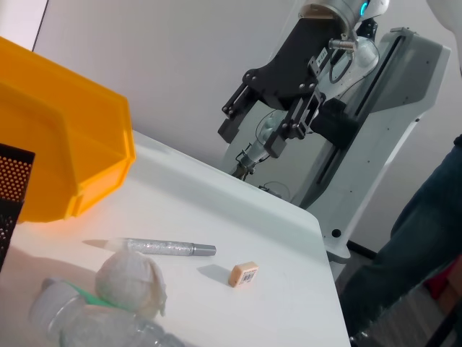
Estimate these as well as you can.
| longest extent of the eraser (cm) | 3.6 |
| camera-to-eraser distance (cm) | 46.3 |
